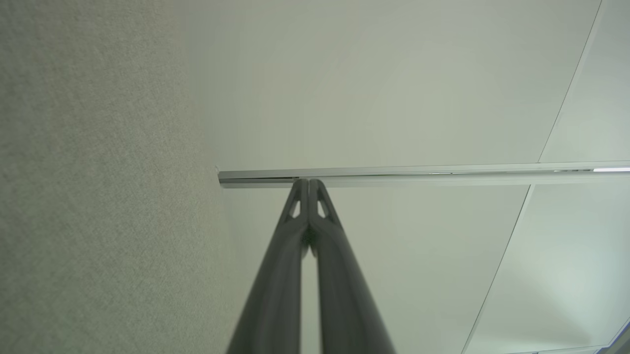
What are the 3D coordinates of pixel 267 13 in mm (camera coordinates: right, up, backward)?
(-112, 370, -571)

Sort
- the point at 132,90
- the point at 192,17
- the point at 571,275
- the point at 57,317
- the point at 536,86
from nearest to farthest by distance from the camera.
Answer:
1. the point at 57,317
2. the point at 132,90
3. the point at 192,17
4. the point at 536,86
5. the point at 571,275

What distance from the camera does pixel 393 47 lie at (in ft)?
1.972

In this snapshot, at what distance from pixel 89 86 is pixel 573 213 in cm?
114.6

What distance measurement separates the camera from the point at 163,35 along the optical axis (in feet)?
0.893

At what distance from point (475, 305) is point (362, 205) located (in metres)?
0.690

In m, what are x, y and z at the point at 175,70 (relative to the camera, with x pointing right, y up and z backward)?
(-0.172, 0.122, -0.297)

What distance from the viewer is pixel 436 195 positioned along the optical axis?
30.24 inches

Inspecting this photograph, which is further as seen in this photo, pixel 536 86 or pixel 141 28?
pixel 536 86

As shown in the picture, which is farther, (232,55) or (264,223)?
(264,223)

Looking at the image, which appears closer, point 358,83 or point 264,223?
point 358,83

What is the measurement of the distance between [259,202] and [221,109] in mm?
305

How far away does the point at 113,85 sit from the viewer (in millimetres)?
194

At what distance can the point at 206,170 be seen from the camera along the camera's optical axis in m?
0.366

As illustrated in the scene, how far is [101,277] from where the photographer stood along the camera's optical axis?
0.174 metres

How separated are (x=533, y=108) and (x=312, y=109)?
24.32 inches

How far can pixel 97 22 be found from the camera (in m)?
0.179

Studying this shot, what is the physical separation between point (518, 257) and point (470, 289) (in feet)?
0.712

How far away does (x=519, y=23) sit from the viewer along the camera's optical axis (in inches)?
22.55

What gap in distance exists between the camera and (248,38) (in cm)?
59.3

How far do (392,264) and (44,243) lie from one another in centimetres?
91.6

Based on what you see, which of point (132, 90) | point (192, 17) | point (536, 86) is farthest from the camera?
point (536, 86)

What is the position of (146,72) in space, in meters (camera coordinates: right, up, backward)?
(-0.168, 0.096, -0.238)
